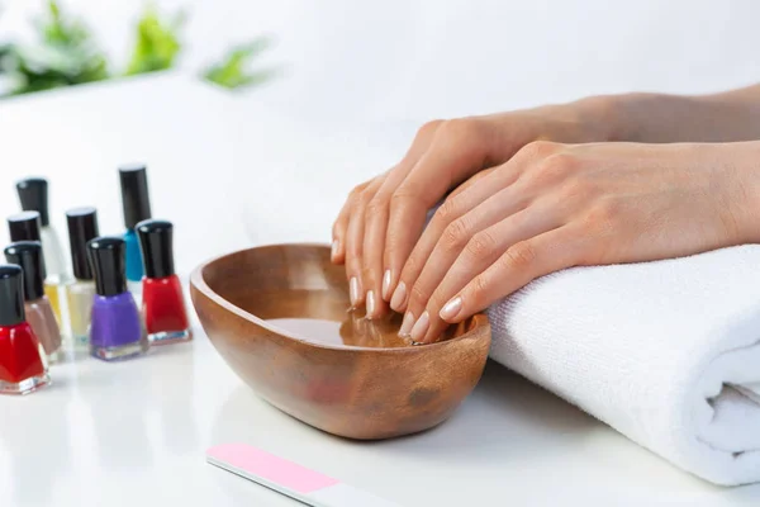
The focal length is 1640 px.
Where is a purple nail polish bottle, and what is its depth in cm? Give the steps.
Position in the image: (113, 304)
Endpoints: (104, 237), (120, 359)
Span in the image = sqrt((120 - 104)**2 + (359 - 237)**2) = 123 px
True span ~ 6.7 cm
Depth = focal length * true span / span in the image = 1640 * 6.7 / 123 = 89.3 cm
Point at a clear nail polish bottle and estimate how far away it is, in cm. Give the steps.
Position in the image: (80, 274)
Endpoints: (80, 349), (81, 208)
Span in the image = sqrt((81 - 80)**2 + (349 - 208)**2) = 141 px
True span ~ 7.9 cm
Depth = focal length * true span / span in the image = 1640 * 7.9 / 141 = 91.9 cm
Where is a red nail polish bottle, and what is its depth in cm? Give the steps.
Position in the image: (161, 285)
Endpoints: (152, 219), (170, 342)
Span in the image = sqrt((170 - 152)**2 + (342 - 219)**2) = 124 px
True span ~ 6.9 cm
Depth = focal length * true span / span in the image = 1640 * 6.9 / 124 = 91.3 cm
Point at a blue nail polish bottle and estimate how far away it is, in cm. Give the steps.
Position in the image: (134, 214)
Endpoints: (133, 280), (134, 165)
Span in the image = sqrt((134 - 133)**2 + (280 - 165)**2) = 115 px
True span ~ 7.0 cm
Depth = focal length * true span / span in the image = 1640 * 7.0 / 115 = 99.8 cm
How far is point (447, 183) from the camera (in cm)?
89.5
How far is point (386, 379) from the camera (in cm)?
75.4
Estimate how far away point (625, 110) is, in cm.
96.7
